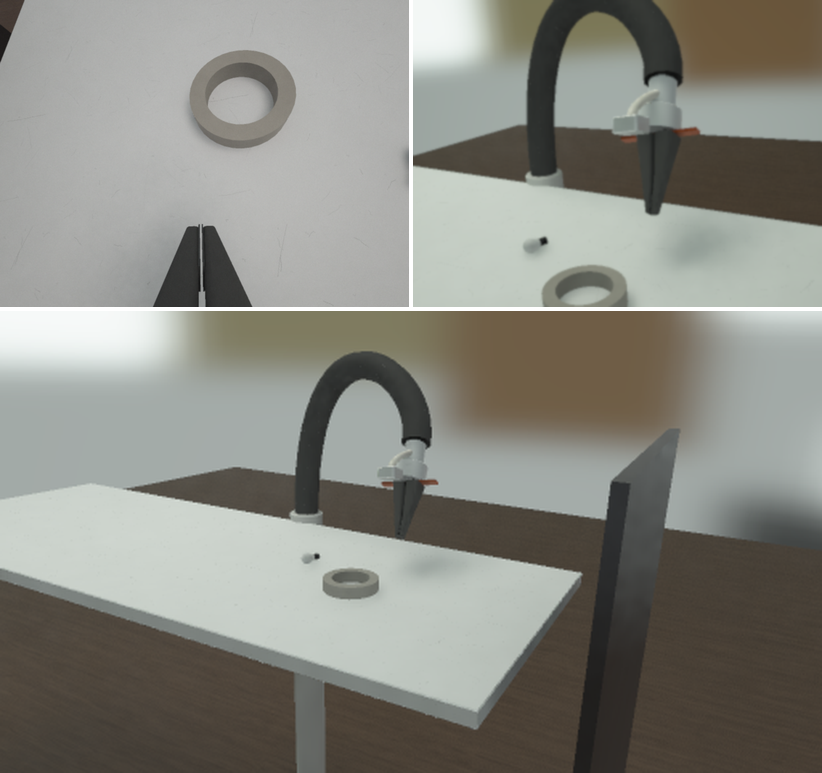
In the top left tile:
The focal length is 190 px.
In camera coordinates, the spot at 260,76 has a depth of 22 cm.
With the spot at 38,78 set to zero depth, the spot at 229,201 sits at -9 cm.
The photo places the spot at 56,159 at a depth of 24 cm.
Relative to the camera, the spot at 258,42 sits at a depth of 25 cm.
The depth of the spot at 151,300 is 17 cm.
